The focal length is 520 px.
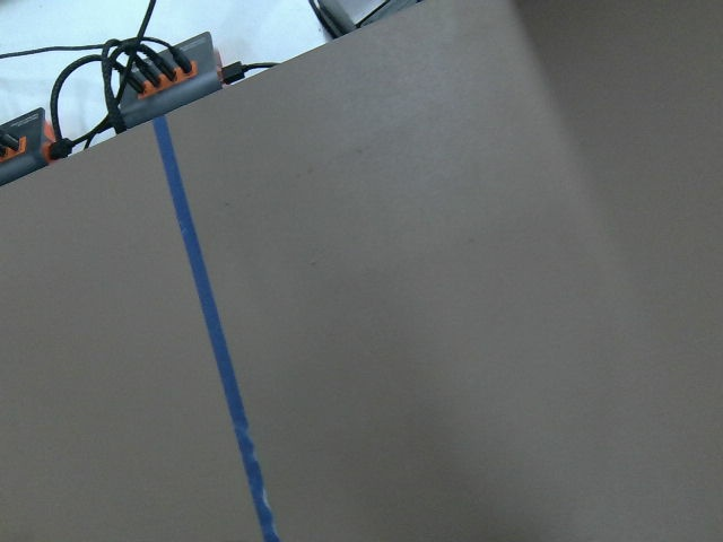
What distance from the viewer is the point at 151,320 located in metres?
0.357

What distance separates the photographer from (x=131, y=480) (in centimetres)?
34.8

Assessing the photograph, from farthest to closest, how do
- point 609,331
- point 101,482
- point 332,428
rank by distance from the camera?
point 101,482 > point 332,428 > point 609,331

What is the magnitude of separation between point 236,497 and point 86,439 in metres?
0.115

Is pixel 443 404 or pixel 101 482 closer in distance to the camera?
pixel 443 404

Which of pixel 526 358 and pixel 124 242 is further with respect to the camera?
pixel 124 242

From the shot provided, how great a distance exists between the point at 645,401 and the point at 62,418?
37.6 cm

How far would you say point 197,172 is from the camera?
362 millimetres

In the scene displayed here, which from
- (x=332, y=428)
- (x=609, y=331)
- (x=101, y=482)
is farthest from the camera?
(x=101, y=482)

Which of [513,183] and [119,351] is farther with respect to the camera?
[119,351]

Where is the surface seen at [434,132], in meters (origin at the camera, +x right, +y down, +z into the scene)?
(0.046, -0.088, 0.335)

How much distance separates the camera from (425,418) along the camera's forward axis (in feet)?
1.042

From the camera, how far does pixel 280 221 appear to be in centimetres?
34.8

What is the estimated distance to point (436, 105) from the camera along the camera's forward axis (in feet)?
1.105

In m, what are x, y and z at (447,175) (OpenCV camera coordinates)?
(0.054, -0.059, 0.331)

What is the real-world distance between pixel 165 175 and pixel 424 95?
0.611 feet

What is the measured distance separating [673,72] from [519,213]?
12.4cm

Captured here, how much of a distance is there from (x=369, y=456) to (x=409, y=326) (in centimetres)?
8.3

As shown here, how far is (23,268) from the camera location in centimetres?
38.0

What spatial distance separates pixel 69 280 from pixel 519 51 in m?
0.343

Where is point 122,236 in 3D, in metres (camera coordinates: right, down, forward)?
(-0.169, -0.023, 0.368)

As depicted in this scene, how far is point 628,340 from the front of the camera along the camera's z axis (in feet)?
0.991

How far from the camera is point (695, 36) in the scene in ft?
1.023
